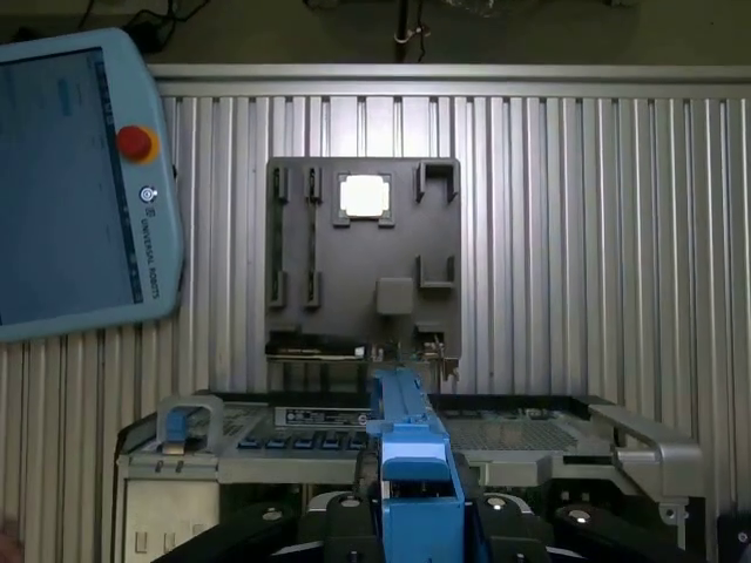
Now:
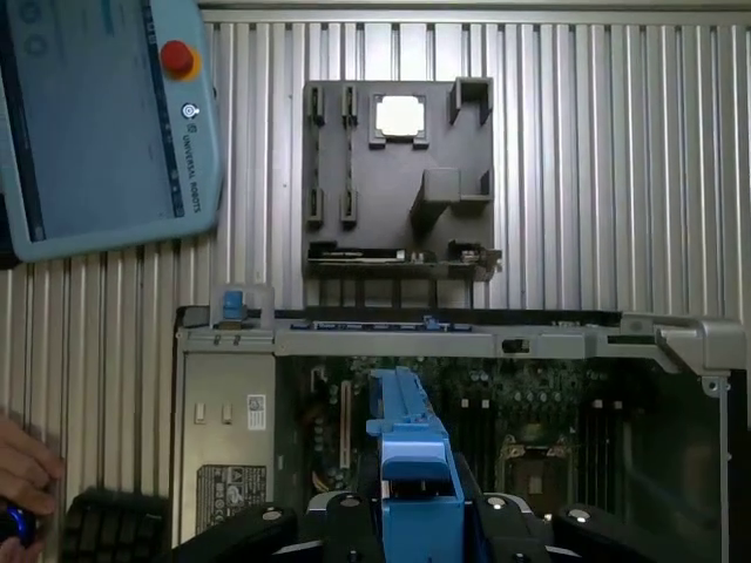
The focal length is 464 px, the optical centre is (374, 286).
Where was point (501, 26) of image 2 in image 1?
[470, 99]
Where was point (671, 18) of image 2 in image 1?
[644, 90]
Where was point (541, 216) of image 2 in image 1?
[510, 295]
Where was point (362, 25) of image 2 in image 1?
[327, 97]
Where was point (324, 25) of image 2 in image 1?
[288, 98]
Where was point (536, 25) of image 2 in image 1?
[506, 98]
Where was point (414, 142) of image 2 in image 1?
[379, 222]
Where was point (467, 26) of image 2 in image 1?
[435, 98]
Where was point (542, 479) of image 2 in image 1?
out of view
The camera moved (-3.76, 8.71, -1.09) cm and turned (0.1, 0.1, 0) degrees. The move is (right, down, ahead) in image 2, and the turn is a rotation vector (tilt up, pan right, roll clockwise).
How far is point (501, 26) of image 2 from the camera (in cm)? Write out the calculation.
In image 1: (470, 99)
Lens distortion: small
Without the rotation = (470, 99) rotated by (-0.1, -0.1, 0) degrees = (469, 100)
Parallax in y = 100 - 26 = 74 px
Pixels from centre = 100 - 286 = -186 px
Depth = (focal length × move down - pixels from centre × move ahead) / parallax = (464 × 8.71 - (-186) × (-1.09)) / 74 = (4041.44 - 202.74) / 74 = 3838.7 / 74 = 51.9 cm
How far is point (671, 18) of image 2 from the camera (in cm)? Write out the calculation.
In image 1: (644, 90)
Lens distortion: small
Without the rotation = (644, 90) rotated by (-0.1, -0.1, 0) degrees = (643, 91)
Parallax in y = 91 - 18 = 73 px
Pixels from centre = 91 - 286 = -195 px
Depth = (focal length × move down - pixels from centre × move ahead) / parallax = (464 × 8.71 - (-195) × (-1.09)) / 73 = (4041.44 - 212.55) / 73 = 3828.89 / 73 = 52.5 cm
